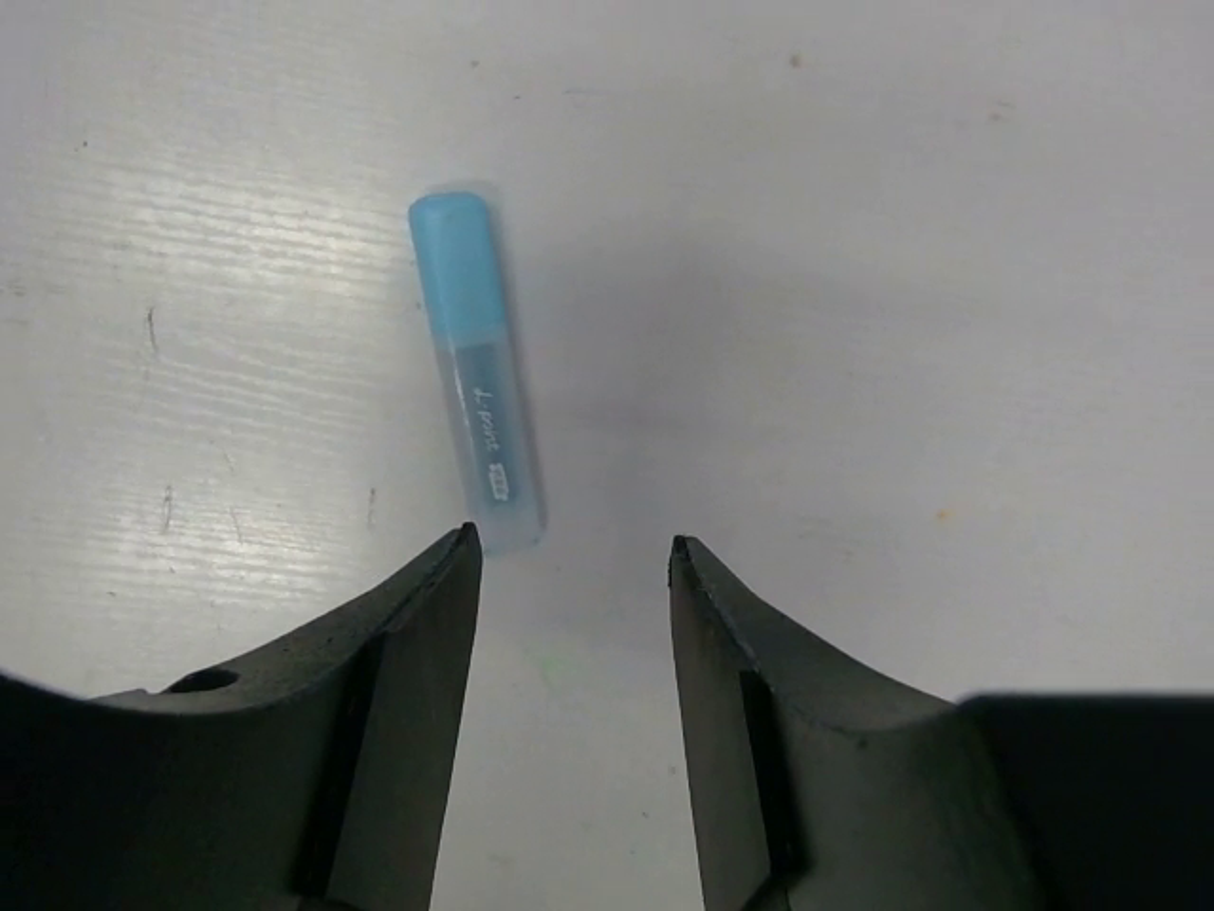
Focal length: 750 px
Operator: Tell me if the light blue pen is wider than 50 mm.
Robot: no
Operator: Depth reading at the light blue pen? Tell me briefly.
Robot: About 220 mm from the camera.
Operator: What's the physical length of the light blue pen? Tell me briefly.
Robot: Around 116 mm long.
